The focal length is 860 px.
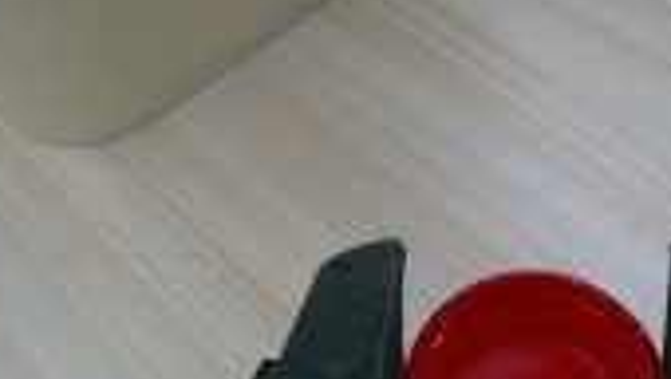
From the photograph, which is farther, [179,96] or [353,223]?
[179,96]

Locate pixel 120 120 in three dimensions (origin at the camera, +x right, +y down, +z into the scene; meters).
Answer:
(-0.046, -0.015, 0.200)

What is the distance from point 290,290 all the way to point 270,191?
1.00 inches

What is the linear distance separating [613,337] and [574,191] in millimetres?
87

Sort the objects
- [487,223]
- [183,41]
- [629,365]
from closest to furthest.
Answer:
[629,365], [487,223], [183,41]

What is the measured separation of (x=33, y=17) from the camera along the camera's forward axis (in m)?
0.175

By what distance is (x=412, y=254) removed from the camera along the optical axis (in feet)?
0.566

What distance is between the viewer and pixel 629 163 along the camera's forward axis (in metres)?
0.176

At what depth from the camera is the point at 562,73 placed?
0.638 feet

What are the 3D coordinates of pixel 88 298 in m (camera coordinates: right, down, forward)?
(-0.048, 0.022, 0.179)

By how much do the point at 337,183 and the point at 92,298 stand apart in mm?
54

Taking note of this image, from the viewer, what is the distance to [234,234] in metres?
0.183

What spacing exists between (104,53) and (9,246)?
4.5 centimetres

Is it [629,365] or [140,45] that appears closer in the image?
[629,365]

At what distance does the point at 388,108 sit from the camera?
0.644 feet

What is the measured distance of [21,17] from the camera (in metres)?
0.175

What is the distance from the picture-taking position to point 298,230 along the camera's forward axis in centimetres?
18.0

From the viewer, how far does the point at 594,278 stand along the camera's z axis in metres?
0.162

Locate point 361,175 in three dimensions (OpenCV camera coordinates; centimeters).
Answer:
(0.6, -0.3, 18.7)

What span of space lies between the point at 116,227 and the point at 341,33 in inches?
2.76

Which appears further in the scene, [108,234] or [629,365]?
[108,234]

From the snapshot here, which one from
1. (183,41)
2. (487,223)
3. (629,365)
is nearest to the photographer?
(629,365)
